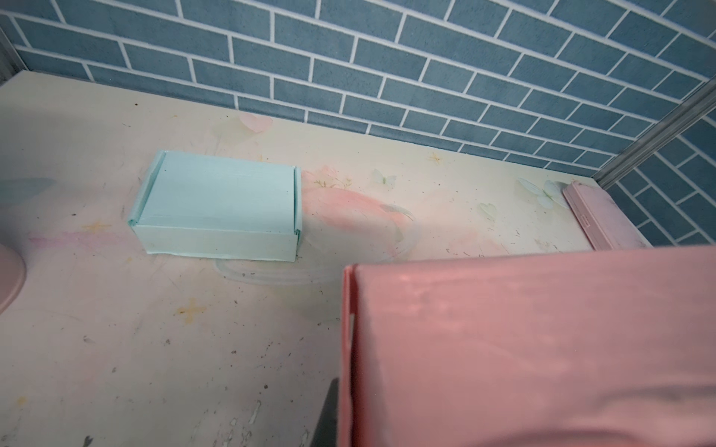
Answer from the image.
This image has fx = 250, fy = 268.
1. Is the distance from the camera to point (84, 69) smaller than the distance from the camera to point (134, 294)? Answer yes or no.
no
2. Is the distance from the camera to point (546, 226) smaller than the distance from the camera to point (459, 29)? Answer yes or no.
no
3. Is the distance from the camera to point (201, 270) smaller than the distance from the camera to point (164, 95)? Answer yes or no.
yes
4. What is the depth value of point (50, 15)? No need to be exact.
approximately 346 mm
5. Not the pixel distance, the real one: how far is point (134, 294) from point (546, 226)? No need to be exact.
approximately 619 mm
